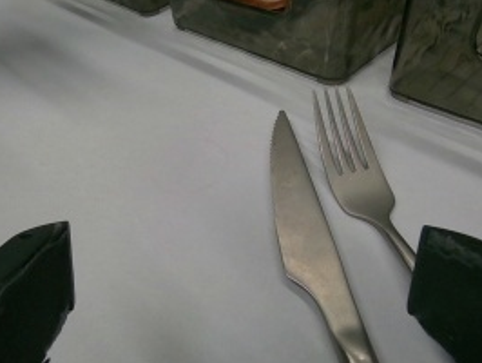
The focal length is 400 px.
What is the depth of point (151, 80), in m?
0.25
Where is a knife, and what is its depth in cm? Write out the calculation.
Pixel: (307, 242)
Opposite edges: (300, 284), (341, 269)
Apparent size = sqrt((341 - 300)^2 + (284 - 269)^2) = 44 px
Physical size ≈ 1.7 cm
Depth = focal length * physical size / apparent size = 400 * 1.7 / 44 = 15.5 cm
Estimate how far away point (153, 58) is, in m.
0.27
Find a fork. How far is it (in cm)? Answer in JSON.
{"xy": [359, 186], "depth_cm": 17.4}
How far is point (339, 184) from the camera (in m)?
0.18
